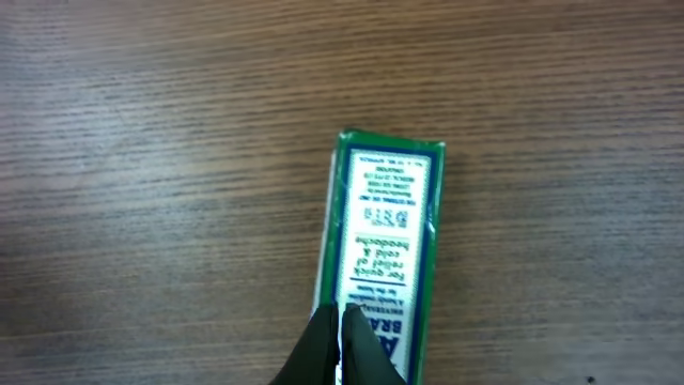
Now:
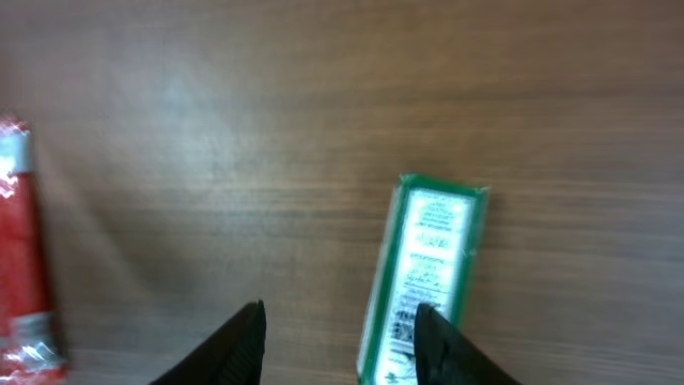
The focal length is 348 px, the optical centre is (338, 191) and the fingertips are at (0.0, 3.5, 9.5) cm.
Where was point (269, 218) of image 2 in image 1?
[171, 215]
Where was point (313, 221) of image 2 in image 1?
[231, 213]
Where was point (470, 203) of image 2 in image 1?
[428, 164]
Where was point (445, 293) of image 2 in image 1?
[405, 285]
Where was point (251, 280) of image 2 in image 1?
[155, 300]
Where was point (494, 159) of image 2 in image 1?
[449, 113]
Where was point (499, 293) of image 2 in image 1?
[470, 275]
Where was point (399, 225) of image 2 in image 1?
[341, 202]
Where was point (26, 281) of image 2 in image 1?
out of view
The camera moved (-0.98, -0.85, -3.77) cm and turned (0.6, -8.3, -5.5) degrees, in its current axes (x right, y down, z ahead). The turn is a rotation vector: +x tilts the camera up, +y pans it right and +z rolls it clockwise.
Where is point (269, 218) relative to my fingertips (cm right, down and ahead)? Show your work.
Match in image 1: (171, 215)
Lens distortion: small
Without the rotation = (171, 215) rotated by (-0.6, 8.3, 5.5) degrees = (228, 204)
Disparity in x = 228 - 269 = -41 px
Pixels from centre = 228 - 338 = -110 px
Depth = (focal length × move right - pixels from centre × move ahead) / disparity = (348 × (-0.98) - (-110) × (-3.77)) / (-41) = (-341.04 - 414.7) / (-41) = -755.74 / (-41) = 18.4 cm
Right of the camera = (x - centre x) × depth / focal length = (269 - 338) × 18.4 / 348 = -3.6 cm
Down from the camera = (y - centre y) × depth / focal length = (218 - 191) × 18.4 / 348 = 1.4 cm
From the fingertips = (right, down, depth) - fingertips = (-3.6, 1.4, 18.4) - (0.0, 3.5, 9.5) = (-3.6, -2.1, 8.9) cm
Would closing now pinch that exact spot? no
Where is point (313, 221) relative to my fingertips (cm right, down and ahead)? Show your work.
Match in image 1: (231, 213)
Lens distortion: small
Without the rotation = (231, 213) rotated by (-0.6, 8.3, 5.5) degrees = (282, 208)
Disparity in x = 282 - 313 = -31 px
Pixels from centre = 282 - 338 = -56 px
Depth = (focal length × move right - pixels from centre × move ahead) / disparity = (348 × (-0.98) - (-56) × (-3.77)) / (-31) = (-341.04 - 211.12) / (-31) = -552.16 / (-31) = 17.8 cm
Right of the camera = (x - centre x) × depth / focal length = (313 - 338) × 17.8 / 348 = -1.3 cm
Down from the camera = (y - centre y) × depth / focal length = (221 - 191) × 17.8 / 348 = 1.5 cm
From the fingertips = (right, down, depth) - fingertips = (-1.3, 1.5, 17.8) - (0.0, 3.5, 9.5) = (-1.3, -2.0, 8.3) cm
Would closing now pinch that exact spot? no
